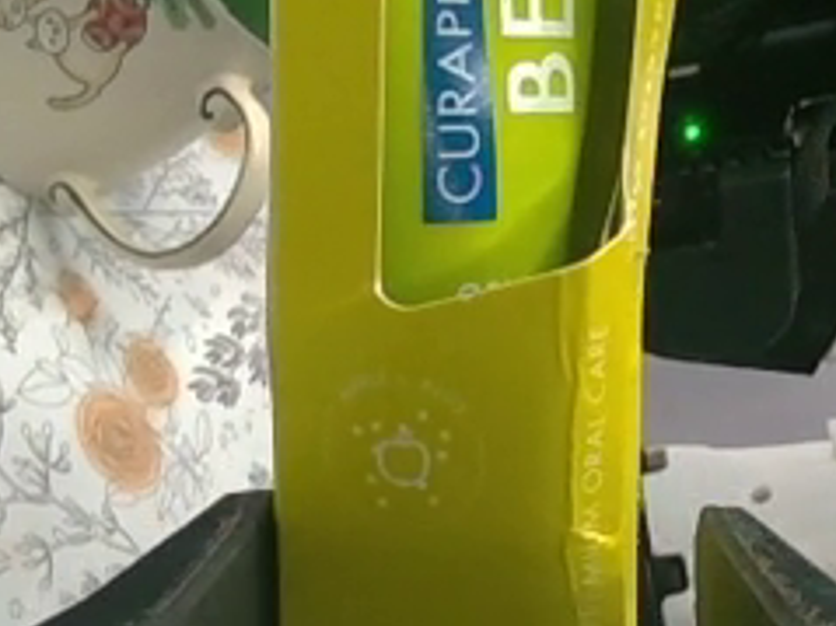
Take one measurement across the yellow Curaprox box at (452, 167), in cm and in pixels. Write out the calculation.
Real size ≈ 3.4 cm
Edge pixels: (278, 165), (649, 171)
Size in pixels = sqrt((649 - 278)^2 + (171 - 165)^2) = 371 px
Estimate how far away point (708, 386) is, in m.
0.738
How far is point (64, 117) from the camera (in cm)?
46.3
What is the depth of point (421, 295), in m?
0.121
